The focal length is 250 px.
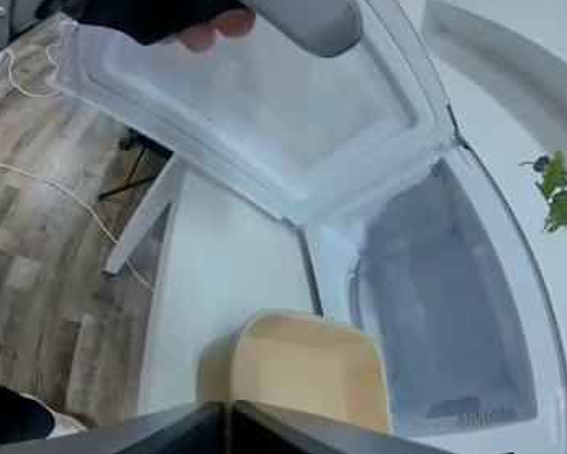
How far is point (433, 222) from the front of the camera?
1.466 ft

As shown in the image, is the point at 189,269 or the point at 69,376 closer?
the point at 189,269

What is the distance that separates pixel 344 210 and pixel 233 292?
0.196 metres

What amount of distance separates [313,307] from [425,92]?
28.2 centimetres

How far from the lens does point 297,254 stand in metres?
0.363

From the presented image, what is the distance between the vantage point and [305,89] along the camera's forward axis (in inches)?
9.26

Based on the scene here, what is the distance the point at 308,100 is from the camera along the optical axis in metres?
0.245

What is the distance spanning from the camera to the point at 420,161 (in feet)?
0.955

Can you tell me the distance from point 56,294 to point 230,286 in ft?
2.633

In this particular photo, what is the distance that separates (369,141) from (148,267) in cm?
95.6

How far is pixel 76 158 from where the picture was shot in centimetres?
88.8

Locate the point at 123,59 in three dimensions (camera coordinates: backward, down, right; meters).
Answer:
(-0.178, -0.159, -0.131)

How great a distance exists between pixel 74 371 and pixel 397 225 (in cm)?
97.8

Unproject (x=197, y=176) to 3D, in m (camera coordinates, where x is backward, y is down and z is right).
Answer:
(-0.276, -0.061, -0.097)

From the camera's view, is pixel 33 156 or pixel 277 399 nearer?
pixel 277 399

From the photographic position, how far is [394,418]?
0.907 ft

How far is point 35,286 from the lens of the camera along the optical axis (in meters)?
0.541

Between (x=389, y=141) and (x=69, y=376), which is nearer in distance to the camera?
(x=389, y=141)

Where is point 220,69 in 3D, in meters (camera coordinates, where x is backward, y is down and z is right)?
(-0.209, -0.145, -0.050)

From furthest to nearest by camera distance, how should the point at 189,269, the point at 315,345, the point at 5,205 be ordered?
the point at 5,205
the point at 189,269
the point at 315,345

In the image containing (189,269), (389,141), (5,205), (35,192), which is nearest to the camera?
(189,269)

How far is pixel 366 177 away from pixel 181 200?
0.218 meters

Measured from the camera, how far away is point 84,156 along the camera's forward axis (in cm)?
92.7
